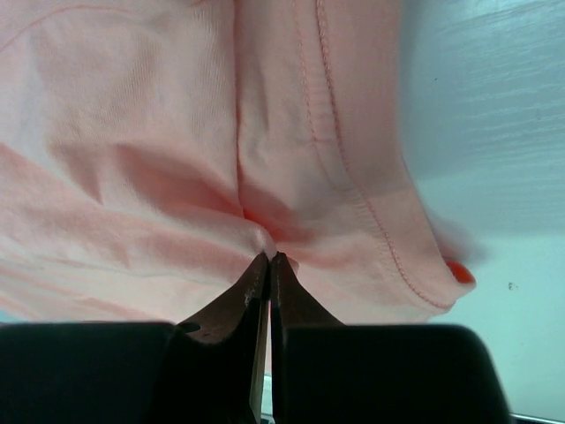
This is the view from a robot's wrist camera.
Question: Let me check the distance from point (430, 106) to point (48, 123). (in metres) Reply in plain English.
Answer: Between point (430, 106) and point (48, 123), the distance is 0.131 m.

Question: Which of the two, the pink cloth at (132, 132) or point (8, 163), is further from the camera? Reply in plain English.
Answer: In this photo, of the pink cloth at (132, 132) and point (8, 163), the more distant one is point (8, 163).

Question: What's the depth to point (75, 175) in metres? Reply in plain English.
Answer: The photo places point (75, 175) at a depth of 0.144 m.

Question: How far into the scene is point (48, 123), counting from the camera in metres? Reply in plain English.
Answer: The range from the camera to point (48, 123) is 0.127 m.

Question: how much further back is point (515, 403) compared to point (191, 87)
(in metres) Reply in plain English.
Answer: How much farther point (515, 403) is than point (191, 87) from the camera: 0.205 m.

